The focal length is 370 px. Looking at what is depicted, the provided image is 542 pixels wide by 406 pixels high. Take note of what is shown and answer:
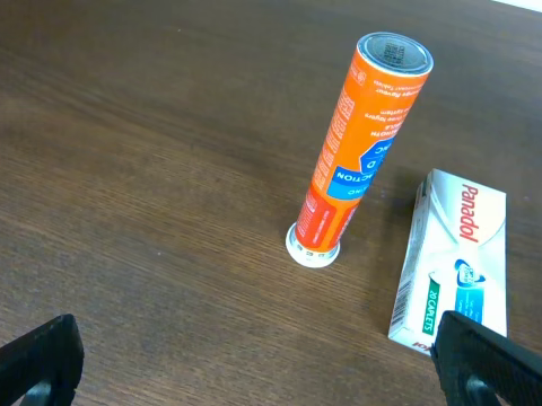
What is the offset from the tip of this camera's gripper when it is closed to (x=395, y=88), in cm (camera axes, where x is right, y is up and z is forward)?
(4.7, 7.4, 3.3)

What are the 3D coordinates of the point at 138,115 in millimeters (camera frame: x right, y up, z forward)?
(-107, 70, 292)

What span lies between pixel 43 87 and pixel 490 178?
0.376 meters

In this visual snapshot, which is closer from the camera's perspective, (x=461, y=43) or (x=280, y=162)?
(x=280, y=162)

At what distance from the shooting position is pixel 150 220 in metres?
0.237

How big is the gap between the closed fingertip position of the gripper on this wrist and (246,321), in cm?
11.6

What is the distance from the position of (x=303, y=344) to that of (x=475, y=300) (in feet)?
0.318

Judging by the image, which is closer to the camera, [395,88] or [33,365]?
[33,365]

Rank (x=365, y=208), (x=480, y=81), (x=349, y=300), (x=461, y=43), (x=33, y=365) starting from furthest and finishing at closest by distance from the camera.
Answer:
(x=461, y=43)
(x=480, y=81)
(x=365, y=208)
(x=349, y=300)
(x=33, y=365)

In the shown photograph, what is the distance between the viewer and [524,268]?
0.250m

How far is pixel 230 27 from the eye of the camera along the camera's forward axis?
388 mm

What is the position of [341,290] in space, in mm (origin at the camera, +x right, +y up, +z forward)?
(43, -53, 225)

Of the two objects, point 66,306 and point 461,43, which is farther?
point 461,43

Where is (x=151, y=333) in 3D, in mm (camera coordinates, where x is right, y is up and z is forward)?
(-65, -71, 196)

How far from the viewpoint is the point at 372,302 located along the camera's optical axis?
223 millimetres

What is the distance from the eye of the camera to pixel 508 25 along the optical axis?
0.467 m

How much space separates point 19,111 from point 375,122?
278 millimetres

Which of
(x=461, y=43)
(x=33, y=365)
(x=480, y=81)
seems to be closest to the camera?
(x=33, y=365)

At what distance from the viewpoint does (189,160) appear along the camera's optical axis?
0.271 m

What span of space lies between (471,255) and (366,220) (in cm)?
6.8

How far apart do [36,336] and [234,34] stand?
14.43 inches

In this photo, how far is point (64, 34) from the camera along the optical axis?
34.7 cm

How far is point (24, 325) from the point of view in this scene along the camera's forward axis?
0.190 meters

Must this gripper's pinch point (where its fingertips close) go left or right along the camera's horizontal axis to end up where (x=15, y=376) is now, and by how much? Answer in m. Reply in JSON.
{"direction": "left", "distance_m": 0.046}

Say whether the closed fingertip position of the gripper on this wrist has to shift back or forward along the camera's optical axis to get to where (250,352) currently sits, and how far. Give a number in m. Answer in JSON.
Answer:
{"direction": "forward", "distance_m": 0.102}

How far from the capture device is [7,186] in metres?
0.238

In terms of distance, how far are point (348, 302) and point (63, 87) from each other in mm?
283
